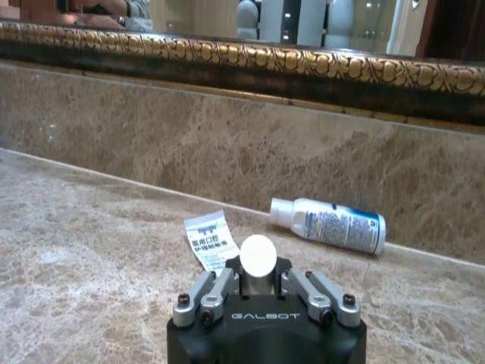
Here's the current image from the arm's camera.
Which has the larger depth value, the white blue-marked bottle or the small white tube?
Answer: The white blue-marked bottle
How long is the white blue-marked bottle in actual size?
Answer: 141 mm
